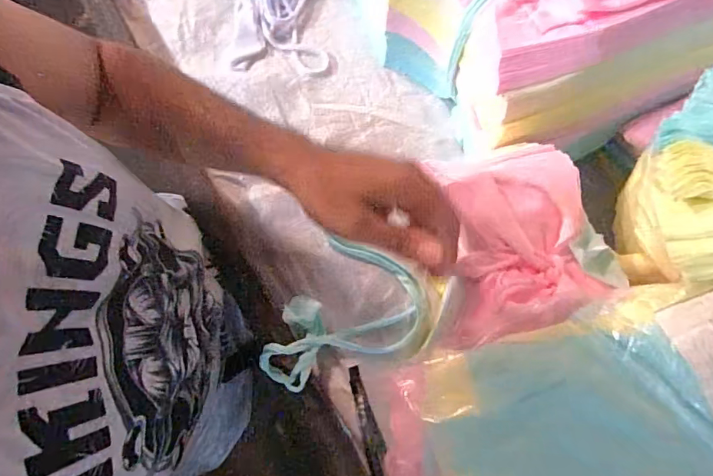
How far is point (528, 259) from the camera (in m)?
0.360
